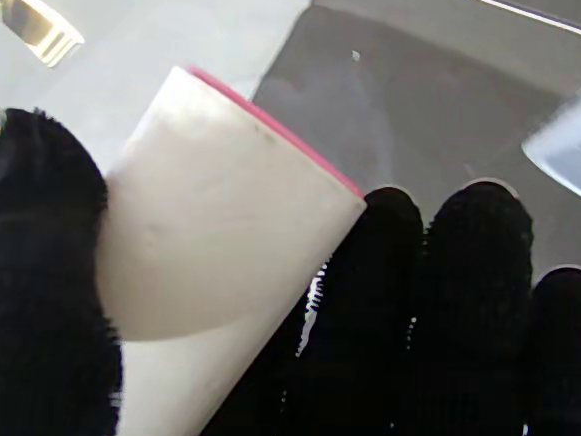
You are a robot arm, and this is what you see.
How much more remote from the camera is the spot at pixel 66,81 than the spot at pixel 321,197?
(a) 60.1 cm
(b) 42.6 cm
a

Now find how far the spot at pixel 66,81 is from the spot at pixel 321,197.
(a) 68.8 cm
(b) 45.8 cm
a

Say the depth of the spot at pixel 556,28.
(a) 37.4 cm
(b) 18.6 cm
a

In terms of distance to the camera, which is greater: the spot at pixel 410,11 or the spot at pixel 120,201?
(a) the spot at pixel 120,201
(b) the spot at pixel 410,11
b

Distance of the spot at pixel 469,426 from the lens?
(a) 10.0 cm
(b) 14.4 cm
(c) 20.8 cm
a

Along the viewing direction, how far away is the spot at pixel 492,412?
(a) 10.2 cm
(b) 6.7 cm
a

In the actual world, the spot at pixel 492,412 is how far from the spot at pixel 120,201?
(a) 7.9 cm
(b) 12.5 cm
a

